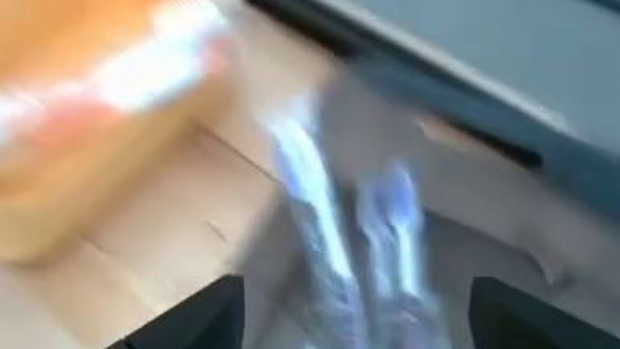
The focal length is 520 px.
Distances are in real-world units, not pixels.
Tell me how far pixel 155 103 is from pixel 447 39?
4.647 feet

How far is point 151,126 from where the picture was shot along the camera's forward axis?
27.4 centimetres

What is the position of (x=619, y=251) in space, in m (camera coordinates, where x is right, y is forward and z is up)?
(0.159, 0.265, -0.040)

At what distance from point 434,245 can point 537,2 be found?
5.231 feet

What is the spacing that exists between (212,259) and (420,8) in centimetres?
151.9

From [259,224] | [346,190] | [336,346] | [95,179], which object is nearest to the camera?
[336,346]

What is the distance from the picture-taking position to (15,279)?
0.874 ft

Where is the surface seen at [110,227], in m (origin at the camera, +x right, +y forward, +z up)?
(-0.109, 0.282, -0.029)

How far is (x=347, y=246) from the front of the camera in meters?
0.225

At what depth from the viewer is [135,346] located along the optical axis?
71 millimetres

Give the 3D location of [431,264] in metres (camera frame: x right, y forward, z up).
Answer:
(0.061, 0.261, -0.045)

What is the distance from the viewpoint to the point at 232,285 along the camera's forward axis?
9.9cm

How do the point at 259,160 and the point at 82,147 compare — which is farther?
the point at 259,160

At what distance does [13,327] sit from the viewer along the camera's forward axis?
0.252m

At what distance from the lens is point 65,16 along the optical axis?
34.5 cm

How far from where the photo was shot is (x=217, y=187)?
295 mm

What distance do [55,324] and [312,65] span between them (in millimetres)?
214

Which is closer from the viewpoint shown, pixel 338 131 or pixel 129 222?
pixel 338 131

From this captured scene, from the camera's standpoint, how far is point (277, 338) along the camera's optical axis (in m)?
0.245

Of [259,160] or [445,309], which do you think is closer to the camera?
[445,309]

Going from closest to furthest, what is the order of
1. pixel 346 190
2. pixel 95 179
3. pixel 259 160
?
pixel 346 190
pixel 95 179
pixel 259 160

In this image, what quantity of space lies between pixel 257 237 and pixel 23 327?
0.406 ft

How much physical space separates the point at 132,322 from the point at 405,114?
0.551 ft
